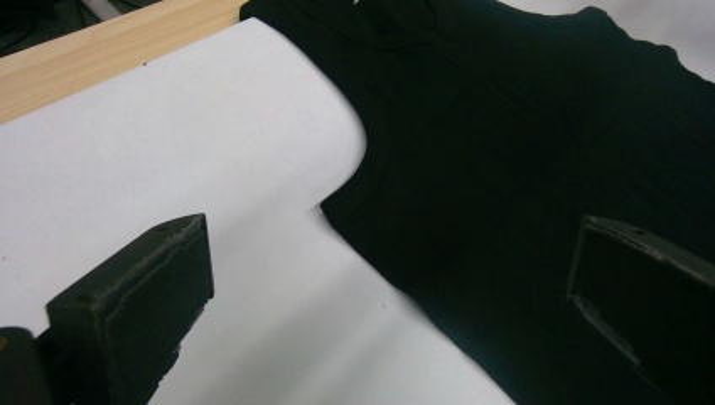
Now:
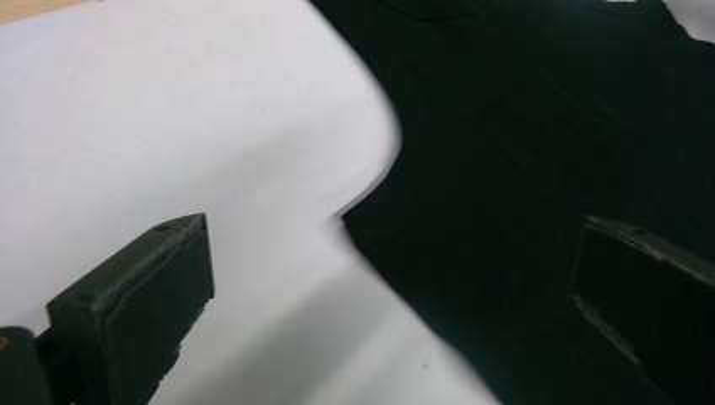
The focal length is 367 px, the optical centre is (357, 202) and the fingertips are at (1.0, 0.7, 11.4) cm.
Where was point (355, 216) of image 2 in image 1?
[329, 204]
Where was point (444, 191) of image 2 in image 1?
[398, 182]
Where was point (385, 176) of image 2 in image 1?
[353, 174]
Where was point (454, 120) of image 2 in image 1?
[409, 128]
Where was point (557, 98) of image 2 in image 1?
[498, 103]
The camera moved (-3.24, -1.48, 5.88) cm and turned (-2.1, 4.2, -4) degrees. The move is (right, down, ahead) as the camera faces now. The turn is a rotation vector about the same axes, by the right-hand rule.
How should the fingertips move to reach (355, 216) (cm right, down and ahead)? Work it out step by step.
Same point in image 1: (329, 204)
Lens distortion: small
Without the rotation = (329, 204) rotated by (2.1, -4.2, 4) degrees = (302, 188)
Parallax in x = 302 - 355 = -53 px
Pixels from centre = 302 - 357 = -55 px
Depth = (focal length * move right - pixels from centre * move ahead) / parallax = (367 * (-3.24) - (-55) * 5.88) / (-53) = (-1189.08 - (-323.4)) / (-53) = -865.68 / (-53) = 16.3 cm
Right of the camera = (x - centre x) * depth / focal length = (355 - 357) * 16.3 / 367 = -0.1 cm
Down from the camera = (y - centre y) * depth / focal length = (216 - 202) * 16.3 / 367 = 0.6 cm
Offset = (right, down, depth) - fingertips = (-0.1, 0.6, 16.3) - (1.0, 0.7, 11.4) = (-1.1, -0.1, 4.9) cm
Would closing now pinch that exact spot? no
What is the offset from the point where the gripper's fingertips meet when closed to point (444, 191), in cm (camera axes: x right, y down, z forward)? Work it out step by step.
Same point in image 1: (398, 182)
Lens distortion: small
Without the rotation = (398, 182) rotated by (2.1, -4.2, 4) degrees = (373, 171)
Parallax in x = 373 - 444 = -71 px
Pixels from centre = 373 - 357 = 16 px
Depth = (focal length * move right - pixels from centre * move ahead) / parallax = (367 * (-3.24) - 16 * 5.88) / (-71) = (-1189.08 - 94.08) / (-71) = -1283.16 / (-71) = 18.1 cm
Right of the camera = (x - centre x) * depth / focal length = (444 - 357) * 18.1 / 367 = 4.3 cm
Down from the camera = (y - centre y) * depth / focal length = (191 - 202) * 18.1 / 367 = -0.5 cm
Offset = (right, down, depth) - fingertips = (4.3, -0.5, 18.1) - (1.0, 0.7, 11.4) = (3.3, -1.2, 6.7) cm
Would closing now pinch that exact spot? no
